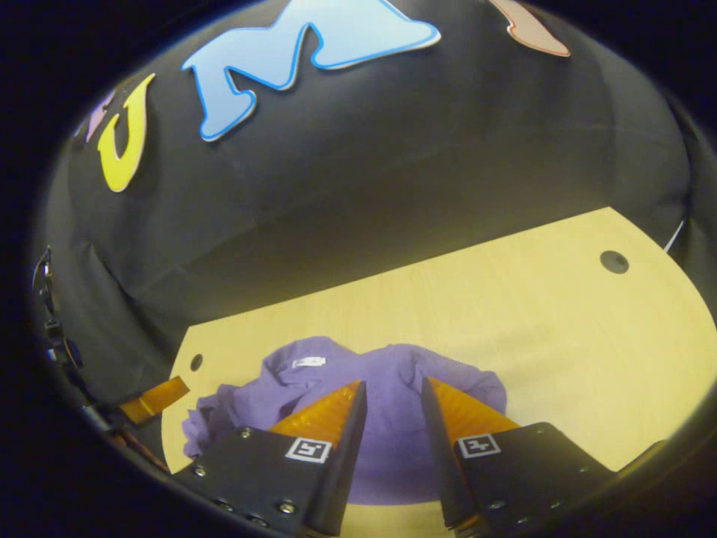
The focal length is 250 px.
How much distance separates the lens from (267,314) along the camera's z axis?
466 mm

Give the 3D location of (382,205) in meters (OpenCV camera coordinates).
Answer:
(0.032, -0.103, 0.329)

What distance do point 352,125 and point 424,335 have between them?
316 mm

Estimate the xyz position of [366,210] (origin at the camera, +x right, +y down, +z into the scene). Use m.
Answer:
(0.010, -0.096, 0.335)

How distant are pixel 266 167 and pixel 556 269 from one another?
45.2 centimetres

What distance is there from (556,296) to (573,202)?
9.57 inches

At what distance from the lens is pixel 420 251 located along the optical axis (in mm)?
389

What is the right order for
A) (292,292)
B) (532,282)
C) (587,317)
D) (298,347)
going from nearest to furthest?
(587,317), (532,282), (298,347), (292,292)

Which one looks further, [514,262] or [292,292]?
[292,292]

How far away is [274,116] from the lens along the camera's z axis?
0.756ft

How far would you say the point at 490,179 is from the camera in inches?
11.33

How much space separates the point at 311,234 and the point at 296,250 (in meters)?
0.05

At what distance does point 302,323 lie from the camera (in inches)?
15.83

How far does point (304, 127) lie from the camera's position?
0.24 metres

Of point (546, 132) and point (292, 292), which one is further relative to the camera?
point (292, 292)

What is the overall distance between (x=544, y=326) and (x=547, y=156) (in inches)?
11.54

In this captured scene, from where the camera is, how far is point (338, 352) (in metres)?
0.29

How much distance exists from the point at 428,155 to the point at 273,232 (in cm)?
26.5

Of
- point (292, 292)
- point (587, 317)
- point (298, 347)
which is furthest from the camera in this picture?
point (292, 292)

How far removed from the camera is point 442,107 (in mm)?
217

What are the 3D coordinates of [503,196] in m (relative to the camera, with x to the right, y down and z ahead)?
(0.221, -0.131, 0.307)

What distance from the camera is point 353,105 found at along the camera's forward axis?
223mm

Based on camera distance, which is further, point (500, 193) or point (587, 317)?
point (500, 193)
